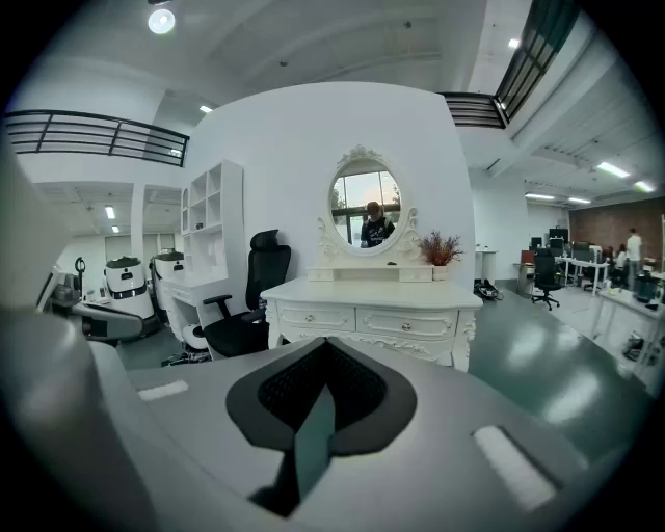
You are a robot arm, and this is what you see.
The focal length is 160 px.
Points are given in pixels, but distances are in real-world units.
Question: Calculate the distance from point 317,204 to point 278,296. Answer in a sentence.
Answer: Measured point to point, point 317,204 and point 278,296 are 0.722 metres apart.

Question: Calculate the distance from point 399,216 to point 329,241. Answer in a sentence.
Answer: Measured point to point, point 399,216 and point 329,241 are 0.467 metres apart.

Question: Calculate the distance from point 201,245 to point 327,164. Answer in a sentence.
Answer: Measured point to point, point 201,245 and point 327,164 are 1.739 metres apart.

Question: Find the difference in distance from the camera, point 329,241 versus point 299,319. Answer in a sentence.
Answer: Taking point 299,319 as the reference, point 329,241 is farther away by 0.333 metres.

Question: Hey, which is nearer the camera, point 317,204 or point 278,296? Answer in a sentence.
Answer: Of point 317,204 and point 278,296, the camera is closer to point 278,296.

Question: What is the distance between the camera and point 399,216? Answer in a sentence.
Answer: The depth at point 399,216 is 0.880 metres.

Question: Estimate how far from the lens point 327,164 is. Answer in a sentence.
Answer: The camera is separated from point 327,164 by 1.023 metres.

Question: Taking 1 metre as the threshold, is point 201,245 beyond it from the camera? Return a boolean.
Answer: True

